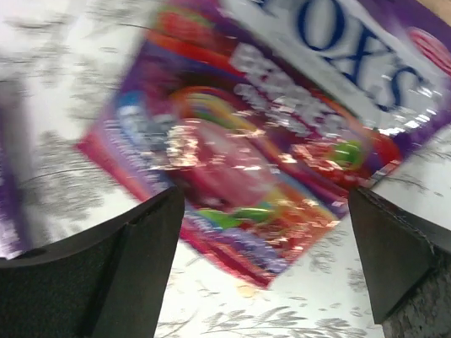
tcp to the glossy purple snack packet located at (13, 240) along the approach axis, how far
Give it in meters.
Approx. 0.005 m.

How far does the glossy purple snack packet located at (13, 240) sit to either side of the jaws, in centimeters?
Roughly 15.5 cm left.

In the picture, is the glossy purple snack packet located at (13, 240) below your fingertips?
Yes.

